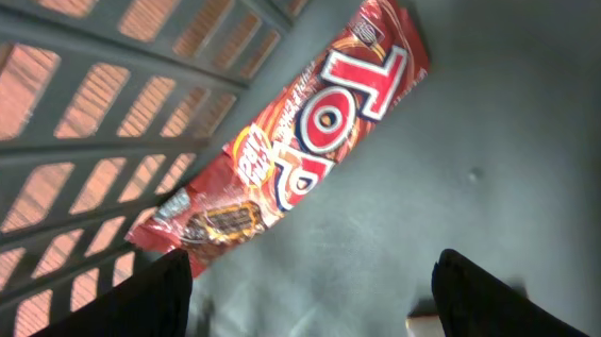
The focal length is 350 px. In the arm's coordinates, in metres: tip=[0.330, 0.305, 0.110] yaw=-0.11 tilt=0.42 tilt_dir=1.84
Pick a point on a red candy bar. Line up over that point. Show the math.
Red candy bar: pixel (304, 133)
Going straight down, the gripper lands at: (336, 199)
Error right in the picture ~ -0.013 m
Error up in the picture ~ 0.035 m
Picture right, in the arm's axes = (cos(yaw), sin(yaw)) = (cos(-0.11), sin(-0.11)) = (0.994, -0.110)
Picture up, in the arm's axes = (-sin(yaw), cos(yaw)) = (0.110, 0.994)
Move = error right * picture right + error up * picture up = -0.013 * (0.994, -0.110) + 0.035 * (0.110, 0.994) = (-0.009, 0.036) m
Target = tip + move = (0.330, 0.305) + (-0.009, 0.036) = (0.321, 0.341) m
Distance to move = sqrt((-0.009)**2 + 0.036**2) = 0.037 m
Lined up before moving (within 0.02 m)? 0.037 >= 0.02, so no
